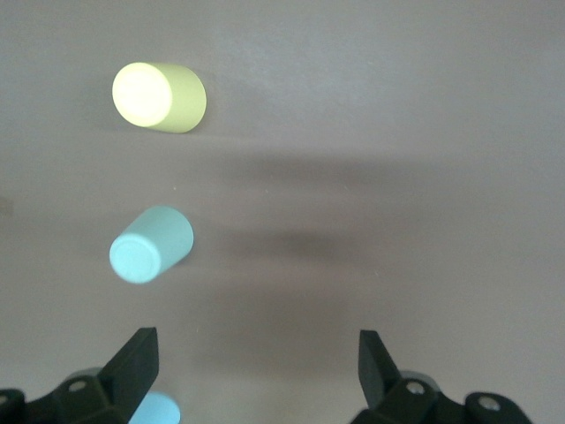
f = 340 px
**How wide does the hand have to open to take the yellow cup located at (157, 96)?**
The yellow cup located at (157, 96): about 6.2 centimetres.

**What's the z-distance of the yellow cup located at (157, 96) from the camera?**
31.2 centimetres or so.

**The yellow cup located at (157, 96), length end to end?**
Approximately 9.9 centimetres.

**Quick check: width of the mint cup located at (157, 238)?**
I'd estimate 6.3 centimetres.

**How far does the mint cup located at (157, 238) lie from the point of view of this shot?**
36.2 centimetres, roughly.

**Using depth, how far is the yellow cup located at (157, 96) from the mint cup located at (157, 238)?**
roughly 14.5 centimetres

